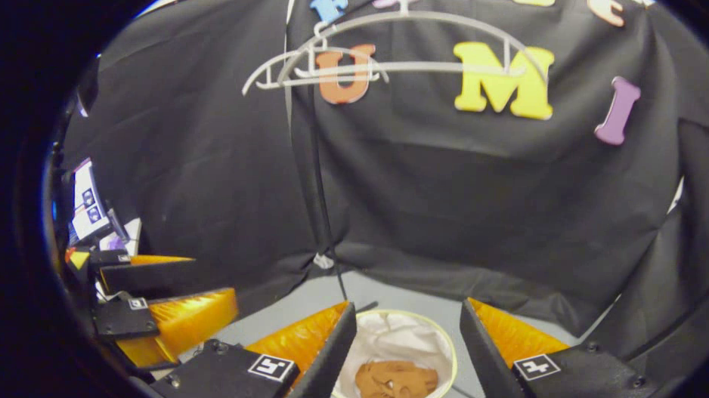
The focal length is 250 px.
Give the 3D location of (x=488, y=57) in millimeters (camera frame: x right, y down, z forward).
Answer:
(393, -537, 564)

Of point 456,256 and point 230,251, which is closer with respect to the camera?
point 456,256

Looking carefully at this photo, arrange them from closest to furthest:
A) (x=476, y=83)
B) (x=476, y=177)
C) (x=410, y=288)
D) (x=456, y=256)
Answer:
(x=476, y=83), (x=476, y=177), (x=456, y=256), (x=410, y=288)

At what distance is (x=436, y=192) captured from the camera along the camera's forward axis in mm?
895

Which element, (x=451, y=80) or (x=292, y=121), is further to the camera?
(x=292, y=121)

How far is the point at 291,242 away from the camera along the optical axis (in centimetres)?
129.0

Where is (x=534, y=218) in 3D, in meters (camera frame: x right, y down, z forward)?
(0.663, 0.077, 0.715)

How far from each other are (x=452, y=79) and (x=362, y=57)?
1.220 ft

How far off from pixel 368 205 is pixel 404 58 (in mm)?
729

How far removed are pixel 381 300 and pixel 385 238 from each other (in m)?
0.389

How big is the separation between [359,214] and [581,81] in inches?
44.82

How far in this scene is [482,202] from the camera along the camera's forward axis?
2.662 feet

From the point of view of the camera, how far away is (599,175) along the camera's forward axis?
496 millimetres

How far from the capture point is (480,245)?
90.0 centimetres

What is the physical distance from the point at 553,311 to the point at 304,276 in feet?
4.328

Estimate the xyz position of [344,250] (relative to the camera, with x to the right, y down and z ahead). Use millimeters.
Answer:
(-64, 328, 1350)

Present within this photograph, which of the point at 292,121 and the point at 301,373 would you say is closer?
the point at 301,373

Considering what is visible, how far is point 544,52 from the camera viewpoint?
0.443m

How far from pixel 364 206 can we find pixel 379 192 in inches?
5.12

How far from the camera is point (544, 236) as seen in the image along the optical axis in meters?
0.712

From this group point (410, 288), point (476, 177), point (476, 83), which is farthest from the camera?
point (410, 288)

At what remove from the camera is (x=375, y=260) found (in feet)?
4.220

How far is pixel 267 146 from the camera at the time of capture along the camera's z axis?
106.1 centimetres
